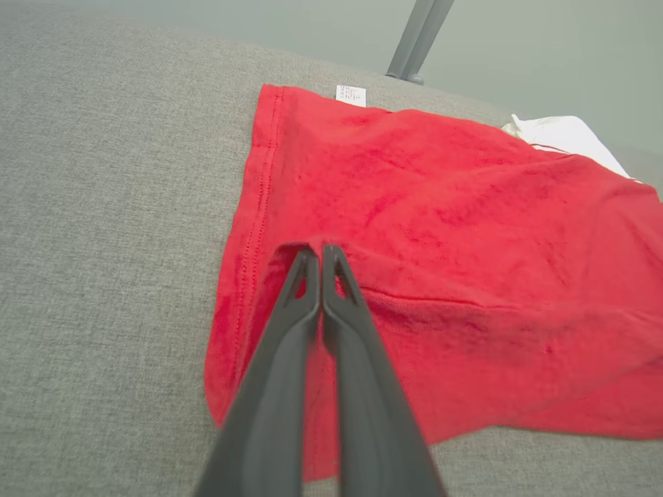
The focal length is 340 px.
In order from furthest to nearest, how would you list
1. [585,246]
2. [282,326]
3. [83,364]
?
[585,246] > [83,364] > [282,326]

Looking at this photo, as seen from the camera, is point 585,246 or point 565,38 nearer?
point 585,246

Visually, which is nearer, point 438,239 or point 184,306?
point 184,306

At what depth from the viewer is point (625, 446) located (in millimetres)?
187

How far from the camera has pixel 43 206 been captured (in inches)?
6.35

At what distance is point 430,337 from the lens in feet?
0.55

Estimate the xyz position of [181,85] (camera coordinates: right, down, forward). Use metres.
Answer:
(-0.113, -0.124, 0.244)

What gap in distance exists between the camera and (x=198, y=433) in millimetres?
134

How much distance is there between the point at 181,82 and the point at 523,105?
752 millimetres

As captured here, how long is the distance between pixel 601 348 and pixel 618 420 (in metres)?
0.05

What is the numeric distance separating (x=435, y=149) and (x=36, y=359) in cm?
27.0

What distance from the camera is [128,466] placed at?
12.2cm

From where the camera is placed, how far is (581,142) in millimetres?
340

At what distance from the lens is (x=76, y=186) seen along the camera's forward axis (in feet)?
0.56

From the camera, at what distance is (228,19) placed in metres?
0.56

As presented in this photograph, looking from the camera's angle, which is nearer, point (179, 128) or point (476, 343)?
point (476, 343)

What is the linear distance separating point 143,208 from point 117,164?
37 mm

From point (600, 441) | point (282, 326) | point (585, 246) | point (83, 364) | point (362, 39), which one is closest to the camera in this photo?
point (282, 326)

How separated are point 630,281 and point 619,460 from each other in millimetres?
133

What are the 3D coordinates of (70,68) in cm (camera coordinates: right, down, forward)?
(-19.2, -13.2, 22.7)

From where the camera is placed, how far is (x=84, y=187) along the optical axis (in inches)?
6.82

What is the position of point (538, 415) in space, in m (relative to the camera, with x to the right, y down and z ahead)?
(0.106, 0.086, 0.178)
